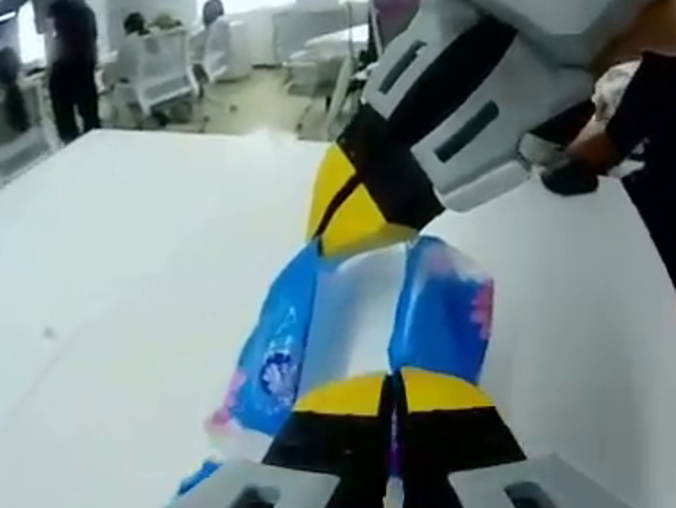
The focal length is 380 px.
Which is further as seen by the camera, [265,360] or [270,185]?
[270,185]

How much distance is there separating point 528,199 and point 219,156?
480mm

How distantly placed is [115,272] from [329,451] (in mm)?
389

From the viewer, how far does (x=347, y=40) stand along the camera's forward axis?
1.799 meters

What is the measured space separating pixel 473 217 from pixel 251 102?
3.489 meters

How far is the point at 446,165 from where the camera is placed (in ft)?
0.390

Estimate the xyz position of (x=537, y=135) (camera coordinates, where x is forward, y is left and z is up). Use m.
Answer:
(0.100, -0.061, 0.036)

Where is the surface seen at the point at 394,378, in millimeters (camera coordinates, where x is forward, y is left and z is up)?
(117, -17, -40)

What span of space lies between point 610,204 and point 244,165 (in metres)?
0.536

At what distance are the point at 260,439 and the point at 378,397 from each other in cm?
5.9

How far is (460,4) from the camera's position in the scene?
0.115 m

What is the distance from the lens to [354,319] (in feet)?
0.466

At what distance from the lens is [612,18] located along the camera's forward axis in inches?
2.55

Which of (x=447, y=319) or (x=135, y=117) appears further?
(x=135, y=117)

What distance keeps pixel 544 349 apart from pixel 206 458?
261 mm

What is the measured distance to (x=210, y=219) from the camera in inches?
17.47

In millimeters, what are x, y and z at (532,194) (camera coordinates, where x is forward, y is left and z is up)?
(442, -252, 74)

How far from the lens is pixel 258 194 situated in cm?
48.4

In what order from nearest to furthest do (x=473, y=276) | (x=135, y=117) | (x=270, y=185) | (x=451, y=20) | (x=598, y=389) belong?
(x=451, y=20) → (x=473, y=276) → (x=598, y=389) → (x=270, y=185) → (x=135, y=117)

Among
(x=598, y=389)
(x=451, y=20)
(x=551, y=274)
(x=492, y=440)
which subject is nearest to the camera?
(x=492, y=440)

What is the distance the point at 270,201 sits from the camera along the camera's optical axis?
0.467 m

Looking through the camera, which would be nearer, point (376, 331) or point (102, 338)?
point (376, 331)

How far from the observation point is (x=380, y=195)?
5.40 inches
